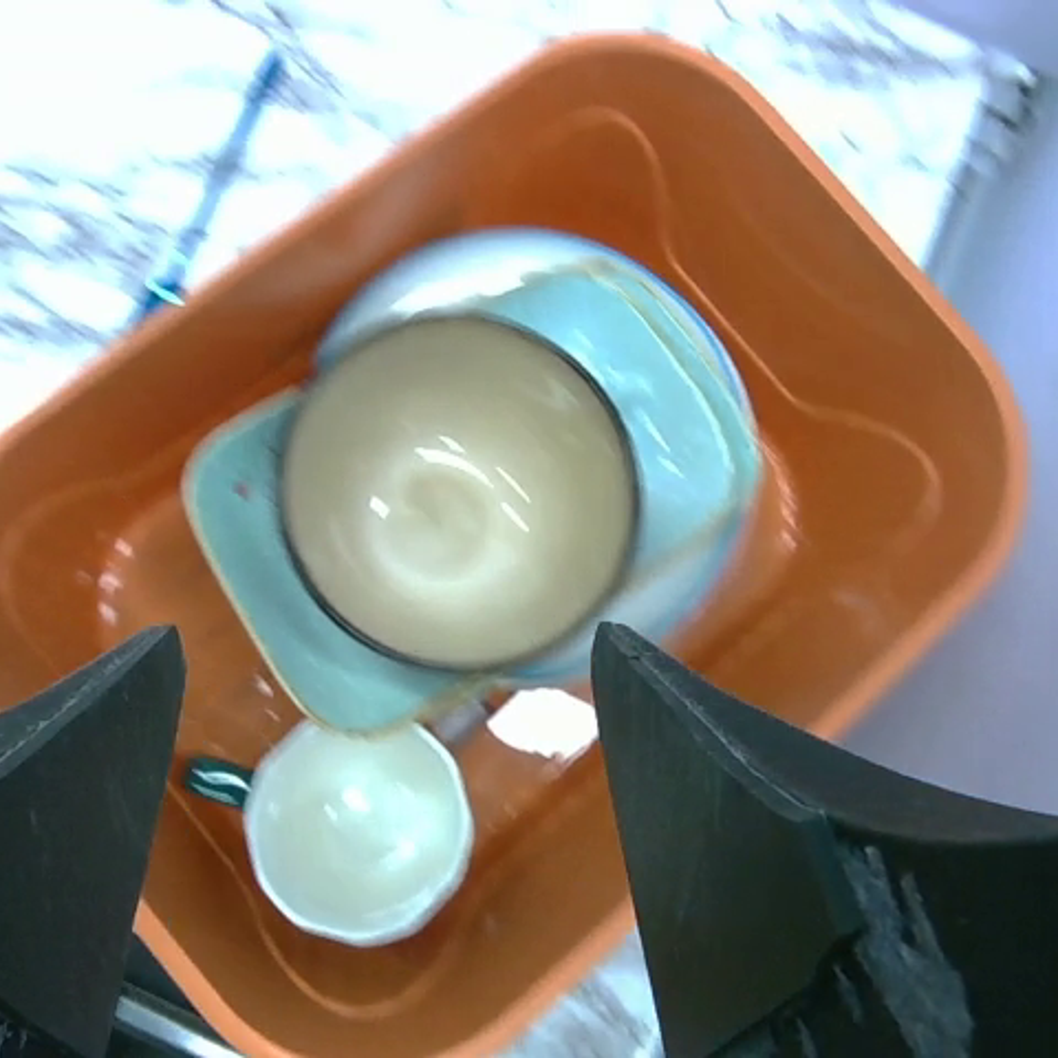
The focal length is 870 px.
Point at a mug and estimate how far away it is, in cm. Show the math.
Position in the image: (358, 825)
Opposite edges: (304, 724), (374, 944)
Size in the image = √((374 − 304)² + (944 − 724)²) = 231 px
Real size ≈ 8.2 cm
Depth = focal length × real size / size in the image = 870 × 8.2 / 231 = 30.9 cm
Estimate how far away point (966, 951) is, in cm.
5.3
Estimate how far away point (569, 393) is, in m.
0.32
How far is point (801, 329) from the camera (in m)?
0.41
